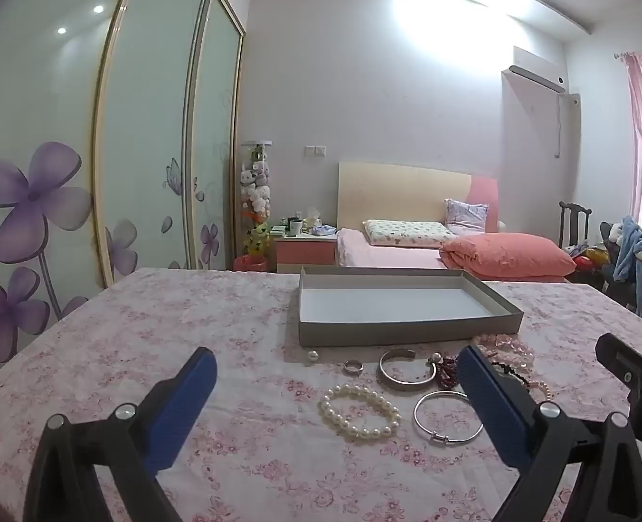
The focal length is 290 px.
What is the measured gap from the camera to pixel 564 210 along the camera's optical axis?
1983 millimetres

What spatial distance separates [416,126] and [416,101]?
0.745 ft

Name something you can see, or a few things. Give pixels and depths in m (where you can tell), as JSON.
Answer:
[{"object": "single pearl", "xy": [312, 357], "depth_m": 0.315}, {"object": "white pearl bracelet", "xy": [359, 411]}, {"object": "wide silver cuff", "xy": [406, 370], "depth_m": 0.299}, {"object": "small ring", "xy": [354, 366]}]

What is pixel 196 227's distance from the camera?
5.472 feet

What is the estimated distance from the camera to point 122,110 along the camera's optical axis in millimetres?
835

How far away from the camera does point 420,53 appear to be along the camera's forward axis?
2016mm

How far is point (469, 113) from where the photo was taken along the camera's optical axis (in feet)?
7.102

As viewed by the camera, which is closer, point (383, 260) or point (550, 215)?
point (383, 260)

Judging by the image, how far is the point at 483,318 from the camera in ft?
1.119

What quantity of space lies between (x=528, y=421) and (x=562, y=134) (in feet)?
11.871

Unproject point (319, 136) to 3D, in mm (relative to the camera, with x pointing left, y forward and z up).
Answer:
(23, 2257, 1030)

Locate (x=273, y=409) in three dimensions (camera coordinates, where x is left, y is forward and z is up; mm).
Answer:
(45, 240, -135)

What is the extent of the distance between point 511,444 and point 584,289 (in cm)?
78.5

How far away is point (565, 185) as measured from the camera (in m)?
2.304

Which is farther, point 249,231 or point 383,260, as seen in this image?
point 249,231

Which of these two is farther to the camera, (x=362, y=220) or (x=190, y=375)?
(x=362, y=220)

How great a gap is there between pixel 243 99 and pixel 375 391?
8.252ft

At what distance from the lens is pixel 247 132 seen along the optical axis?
7.343 ft
